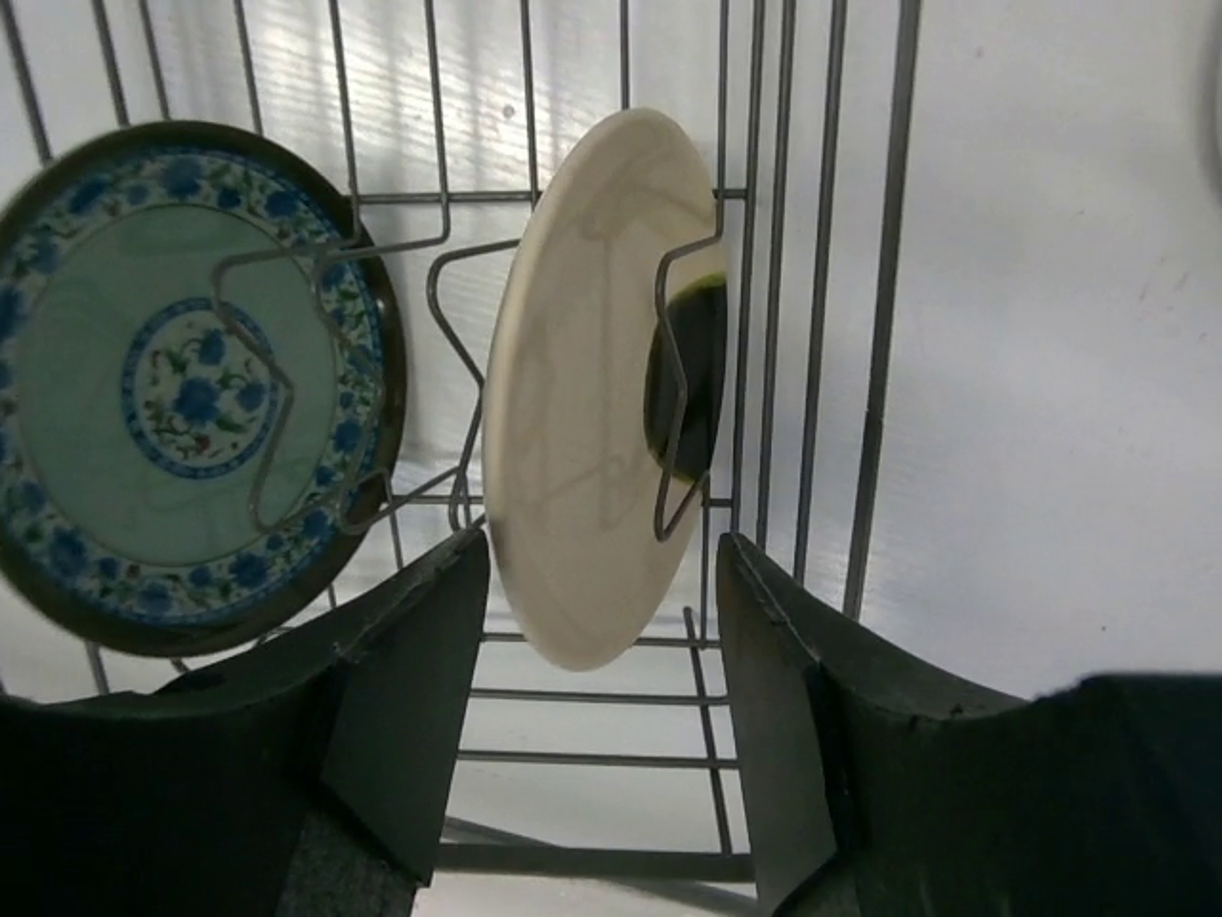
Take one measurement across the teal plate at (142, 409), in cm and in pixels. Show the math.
True size: about 14.5 cm
Opposite edges: (203, 123), (203, 652)
Size in pixels = 652 - 123 = 529 px
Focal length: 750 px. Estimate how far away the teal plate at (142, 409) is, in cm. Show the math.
Depth = focal length * true size / size in pixels = 750 * 14.5 / 529 = 20.6 cm
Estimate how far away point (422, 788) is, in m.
0.102
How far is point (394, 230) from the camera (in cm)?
26.6
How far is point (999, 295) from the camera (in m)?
0.265
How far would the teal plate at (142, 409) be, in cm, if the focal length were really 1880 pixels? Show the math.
Depth = focal length * true size / size in pixels = 1880 * 14.5 / 529 = 51.5 cm
